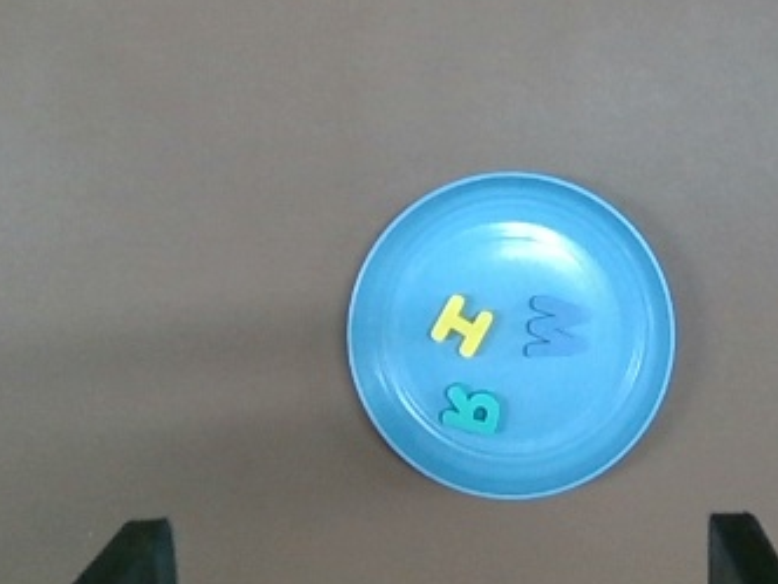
Operator: Along the tool's pointing axis, how far past the tip is the blue plate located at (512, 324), in inches? Round it. Return JSON.
Robot: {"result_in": 16}
Operator: Relative to where the hand is now, is the blue plate left or right? Return JSON.
Robot: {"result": "right"}
